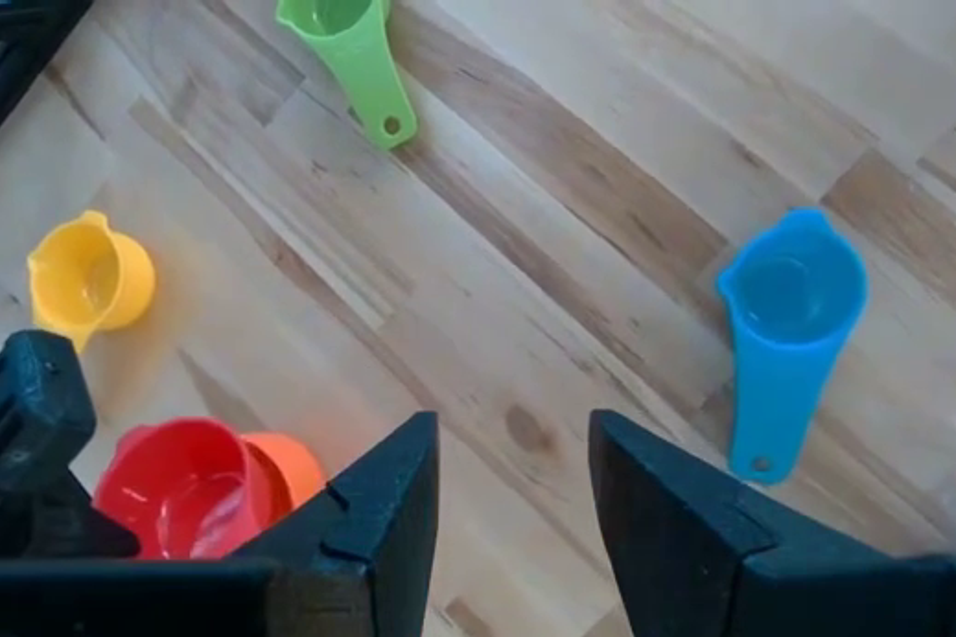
> The red cup seen at column 192, row 490 closer than 9 inches to the fingertips?
(1) No
(2) Yes
1
> How far left or right should I steer the arm to line up with the yellow cup seen at column 91, row 267?
(1) left 10.5 inches
(2) right 10.5 inches
1
> Give the end-effector-frame move to the green measuring cup seen at column 339, row 28, all three parts.
(1) right 3.7 inches, then up 4.2 inches, then forward 13.1 inches
(2) left 3.7 inches, then down 4.2 inches, then forward 13.1 inches
(3) left 3.7 inches, then up 4.2 inches, then forward 13.1 inches
(4) right 3.7 inches, then down 4.2 inches, then forward 13.1 inches
3
> How far in the gripper's pointing direction does the yellow cup seen at column 91, row 267 lie beyond the fingertips?
(1) 19.9 inches
(2) 11.7 inches
2
